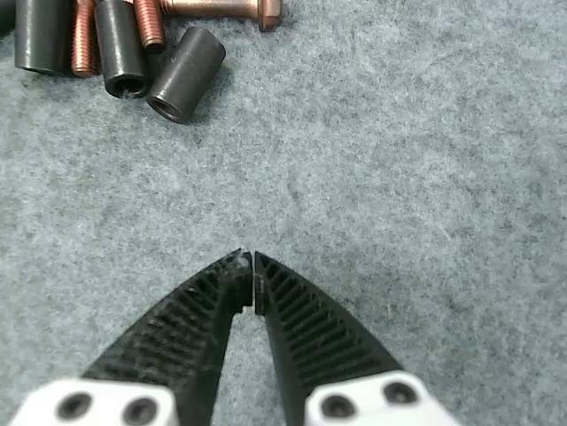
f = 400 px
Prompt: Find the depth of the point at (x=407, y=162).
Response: 15.6 centimeters

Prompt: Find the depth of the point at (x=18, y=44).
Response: 14.5 centimeters

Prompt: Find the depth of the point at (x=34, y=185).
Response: 15.1 centimeters

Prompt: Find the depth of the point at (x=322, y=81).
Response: 16.2 centimeters

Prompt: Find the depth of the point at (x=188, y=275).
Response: 14.4 centimeters

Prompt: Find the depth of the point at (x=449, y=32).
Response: 16.9 centimeters

